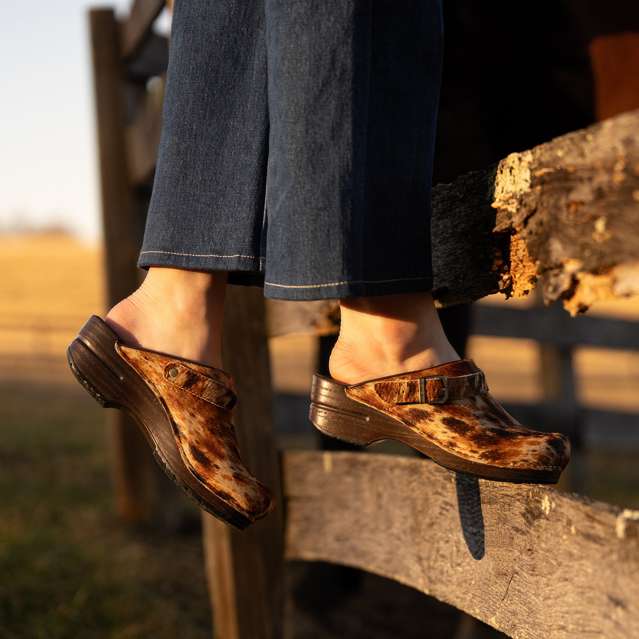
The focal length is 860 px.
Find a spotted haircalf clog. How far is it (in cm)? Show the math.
Position in the image: (441, 423)
Edge pixels: (313, 388), (568, 455)
Apparent size = √((568 − 313)² + (455 − 388)²) = 264 px
True size ≈ 25.8 cm
Distance from the camera = focal length × true size / apparent size = 860 × 25.8 / 264 = 84.0 cm
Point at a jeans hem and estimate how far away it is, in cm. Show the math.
Position in the image: (347, 288)
Edge pixels: (264, 294), (431, 283)
Apparent size = √((431 − 264)² + (294 − 283)²) = 167 px
True size ≈ 15.9 cm
Distance from the camera = focal length × true size / apparent size = 860 × 15.9 / 167 = 81.9 cm
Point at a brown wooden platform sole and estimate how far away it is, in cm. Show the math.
Position in the image: (385, 427)
Edge pixels: (310, 398), (556, 482)
Apparent size = √((556 − 310)² + (482 − 398)²) = 260 px
True size ≈ 26.4 cm
Distance from the camera = focal length × true size / apparent size = 860 × 26.4 / 260 = 87.3 cm
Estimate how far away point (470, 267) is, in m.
0.869
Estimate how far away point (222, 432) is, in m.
0.896
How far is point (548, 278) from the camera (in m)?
0.753
